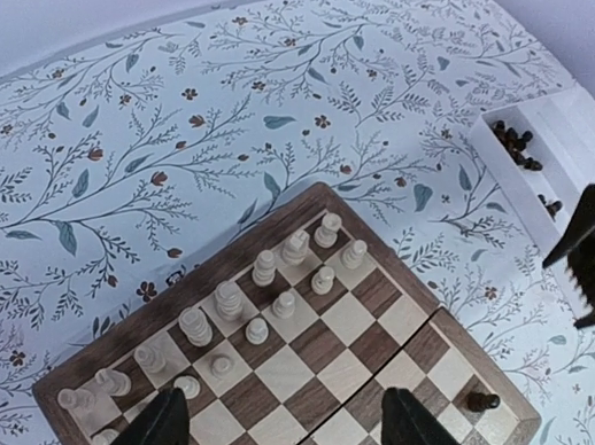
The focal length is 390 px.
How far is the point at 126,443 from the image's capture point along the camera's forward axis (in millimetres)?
66

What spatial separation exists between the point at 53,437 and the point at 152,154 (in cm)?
26.4

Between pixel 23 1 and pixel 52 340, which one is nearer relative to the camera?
pixel 52 340

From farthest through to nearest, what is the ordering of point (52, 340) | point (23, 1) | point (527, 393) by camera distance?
point (23, 1)
point (527, 393)
point (52, 340)

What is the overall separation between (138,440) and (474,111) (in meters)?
0.480

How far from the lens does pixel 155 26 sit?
0.431 meters

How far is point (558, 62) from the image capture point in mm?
540

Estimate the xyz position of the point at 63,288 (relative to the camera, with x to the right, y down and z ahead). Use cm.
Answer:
(-19.2, 5.6, 28.0)

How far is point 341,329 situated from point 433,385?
3.28 inches

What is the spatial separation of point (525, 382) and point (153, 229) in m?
0.358

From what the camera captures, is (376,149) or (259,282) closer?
(259,282)

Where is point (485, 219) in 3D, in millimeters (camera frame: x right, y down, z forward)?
(190, -2, 366)

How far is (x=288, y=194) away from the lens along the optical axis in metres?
0.347

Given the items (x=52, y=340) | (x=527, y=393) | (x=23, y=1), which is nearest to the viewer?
(x=52, y=340)

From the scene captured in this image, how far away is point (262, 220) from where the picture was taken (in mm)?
306

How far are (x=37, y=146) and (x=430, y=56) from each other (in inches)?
19.15

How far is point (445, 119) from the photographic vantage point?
419mm

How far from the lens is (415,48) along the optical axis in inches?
18.68

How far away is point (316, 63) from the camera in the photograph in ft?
1.412

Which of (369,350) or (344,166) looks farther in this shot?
(344,166)

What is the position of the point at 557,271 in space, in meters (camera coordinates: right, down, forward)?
(0.273, 0.053, 0.348)

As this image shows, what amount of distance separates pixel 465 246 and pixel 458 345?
0.107 meters

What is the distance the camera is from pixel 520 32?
55.8cm
